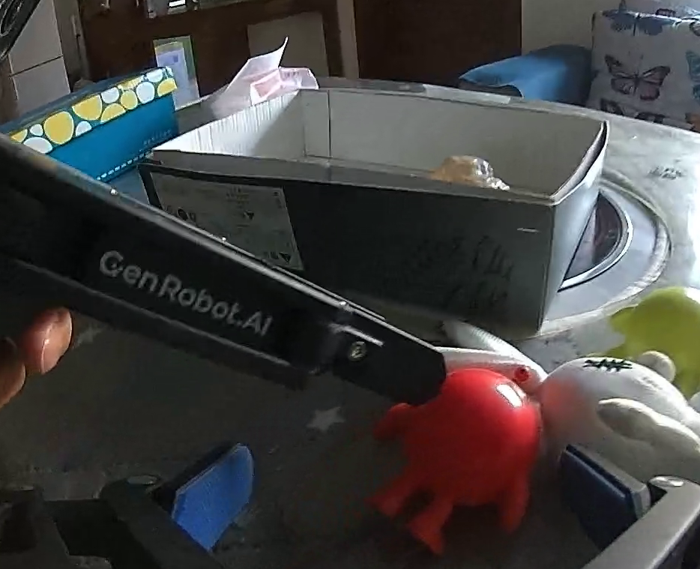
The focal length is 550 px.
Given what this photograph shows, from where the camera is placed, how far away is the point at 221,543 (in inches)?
7.57

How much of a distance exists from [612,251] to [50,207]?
1.140 ft

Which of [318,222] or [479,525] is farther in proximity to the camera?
[318,222]

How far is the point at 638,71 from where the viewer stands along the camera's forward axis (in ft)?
4.710

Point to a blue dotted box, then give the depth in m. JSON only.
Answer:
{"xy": [106, 119], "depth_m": 0.535}

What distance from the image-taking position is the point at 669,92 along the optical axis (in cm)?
137.3

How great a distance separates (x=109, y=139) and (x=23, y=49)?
396.9cm

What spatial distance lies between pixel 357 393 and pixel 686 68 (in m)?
1.603

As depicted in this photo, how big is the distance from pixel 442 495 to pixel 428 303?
146 millimetres

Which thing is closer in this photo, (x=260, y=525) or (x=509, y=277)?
(x=260, y=525)

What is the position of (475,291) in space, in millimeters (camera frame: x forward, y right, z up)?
(285, 65, -4)

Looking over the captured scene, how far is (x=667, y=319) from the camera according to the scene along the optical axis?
207 mm

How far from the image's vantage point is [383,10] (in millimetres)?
2534

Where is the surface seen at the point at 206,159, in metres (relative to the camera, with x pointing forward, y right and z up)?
(0.338, -0.091, 0.079)

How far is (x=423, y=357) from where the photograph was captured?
15.3cm

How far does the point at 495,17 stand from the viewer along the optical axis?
7.183 ft

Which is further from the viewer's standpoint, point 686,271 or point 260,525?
point 686,271

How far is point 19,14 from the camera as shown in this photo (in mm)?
139
